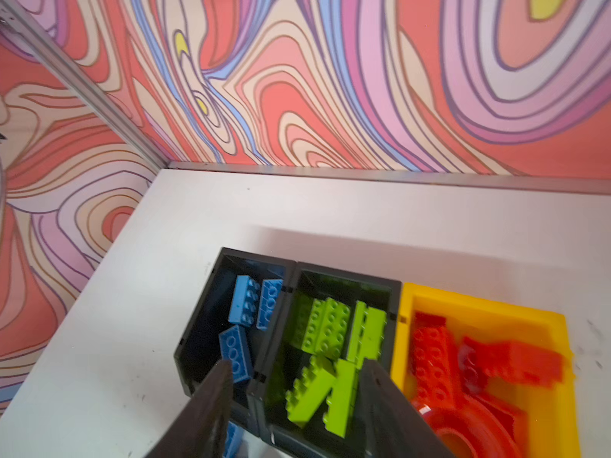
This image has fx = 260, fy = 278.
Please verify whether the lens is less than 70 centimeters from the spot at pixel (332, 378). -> yes
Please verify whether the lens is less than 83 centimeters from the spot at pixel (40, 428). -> yes
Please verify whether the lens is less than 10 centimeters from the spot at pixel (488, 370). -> no
